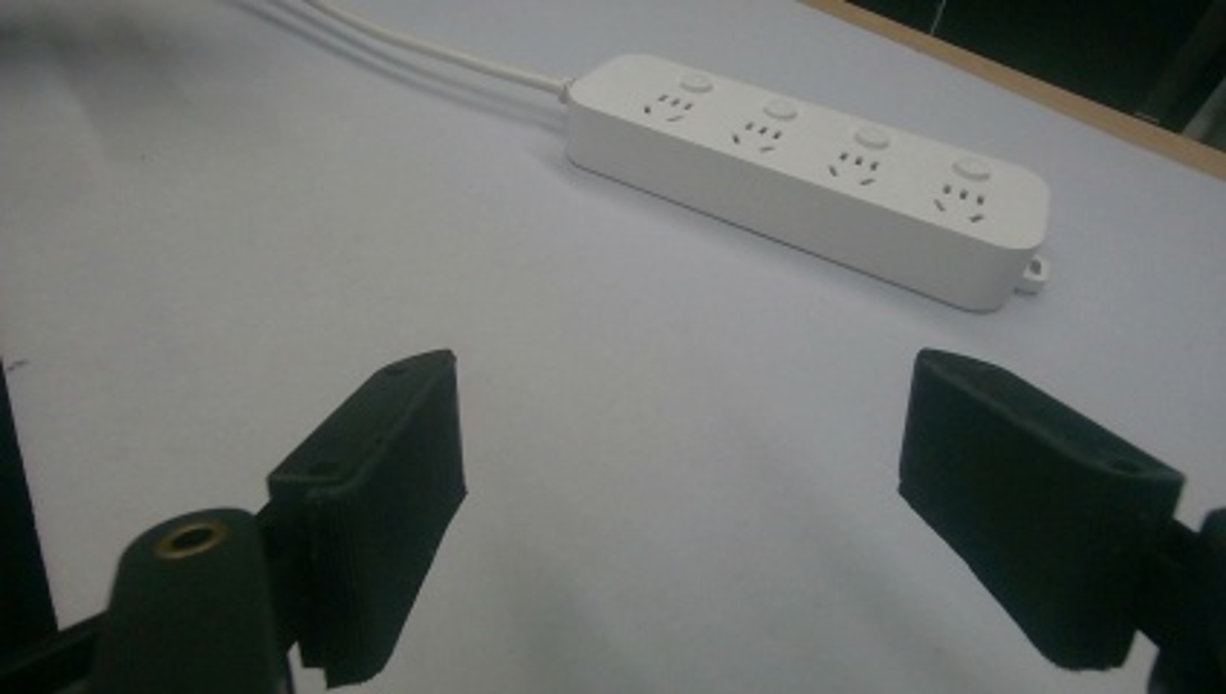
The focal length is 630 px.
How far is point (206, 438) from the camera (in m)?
0.178
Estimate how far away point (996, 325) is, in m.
0.239
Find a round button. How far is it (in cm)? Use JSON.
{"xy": [972, 166], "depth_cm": 25.4}
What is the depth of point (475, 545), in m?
0.164
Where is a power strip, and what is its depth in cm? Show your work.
Location: (886, 200)
Edge pixels: (570, 107), (1037, 251)
Span in the image = √((1037 − 570)² + (251 − 107)²) = 489 px
Real span ≈ 19.0 cm
Depth = focal length × real span ÷ span in the image = 630 × 19.0 ÷ 489 = 24.5 cm
